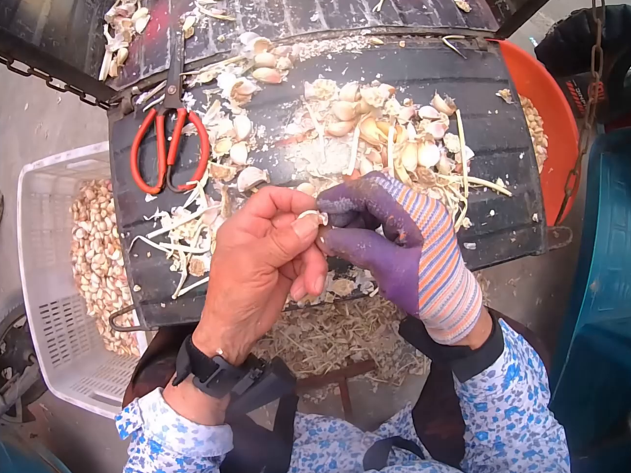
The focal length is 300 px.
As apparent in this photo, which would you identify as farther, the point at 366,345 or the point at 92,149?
the point at 366,345

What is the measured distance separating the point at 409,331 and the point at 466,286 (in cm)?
9.2

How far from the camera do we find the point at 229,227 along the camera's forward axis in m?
0.217

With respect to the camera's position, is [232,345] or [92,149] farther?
[92,149]

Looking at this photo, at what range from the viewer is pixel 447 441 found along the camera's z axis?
29.0cm

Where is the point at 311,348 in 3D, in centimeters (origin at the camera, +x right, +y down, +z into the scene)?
(-0.8, 27.1, 69.2)

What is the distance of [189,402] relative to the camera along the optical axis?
0.200 m

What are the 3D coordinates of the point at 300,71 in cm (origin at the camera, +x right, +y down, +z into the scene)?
(-1.5, -18.2, 29.5)

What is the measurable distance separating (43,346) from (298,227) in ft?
2.261

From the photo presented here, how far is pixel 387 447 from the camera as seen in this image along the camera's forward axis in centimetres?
29.5

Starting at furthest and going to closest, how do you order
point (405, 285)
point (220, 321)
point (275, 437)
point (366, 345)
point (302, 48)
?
point (366, 345) → point (275, 437) → point (302, 48) → point (220, 321) → point (405, 285)

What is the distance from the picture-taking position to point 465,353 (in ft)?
0.652

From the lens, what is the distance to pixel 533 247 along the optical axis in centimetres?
31.7

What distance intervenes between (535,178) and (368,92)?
0.249m

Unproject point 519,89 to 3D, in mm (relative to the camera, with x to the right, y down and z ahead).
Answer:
(613, -436, 655)

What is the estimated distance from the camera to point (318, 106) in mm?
301

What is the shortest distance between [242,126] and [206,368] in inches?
9.37

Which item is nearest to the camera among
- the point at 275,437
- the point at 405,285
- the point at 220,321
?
the point at 405,285

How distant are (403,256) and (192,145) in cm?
25.6

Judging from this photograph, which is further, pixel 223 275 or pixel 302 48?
pixel 302 48

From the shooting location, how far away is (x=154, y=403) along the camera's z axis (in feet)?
0.684

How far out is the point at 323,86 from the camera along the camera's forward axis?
292 mm

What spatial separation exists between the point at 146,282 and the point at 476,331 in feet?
1.119
